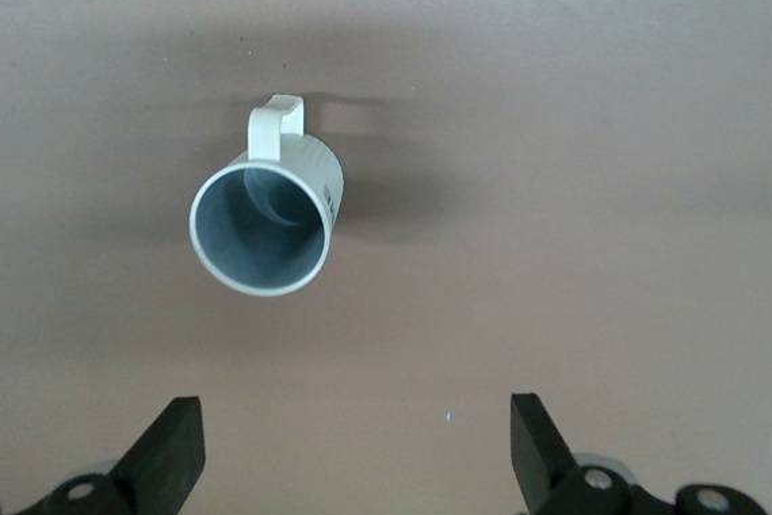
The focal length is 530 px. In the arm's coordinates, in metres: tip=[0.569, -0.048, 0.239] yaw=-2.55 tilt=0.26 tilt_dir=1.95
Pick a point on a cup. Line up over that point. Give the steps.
Cup: pixel (262, 220)
Spot straight below the gripper: (393, 175)
Error right in the picture ≈ -0.097 m
Error up in the picture ≈ -0.030 m
Picture right, in the arm's axes = (cos(yaw), sin(yaw)) = (cos(-2.55), sin(-2.55)) = (-0.830, -0.558)
Picture up, in the arm's axes = (-sin(yaw), cos(yaw)) = (0.558, -0.830)
Move = error right × picture right + error up × picture up = -0.097 × (-0.830, -0.558) + (-0.030) × (0.558, -0.830) = (0.064, 0.079) m
New position = tip + move = (0.569, -0.048) + (0.064, 0.079) = (0.633, 0.031) m
Length of the move = √(0.064² + 0.079²) = 0.102 m
Already lined up (within 0.02 m)? 0.102 ≥ 0.02, so no
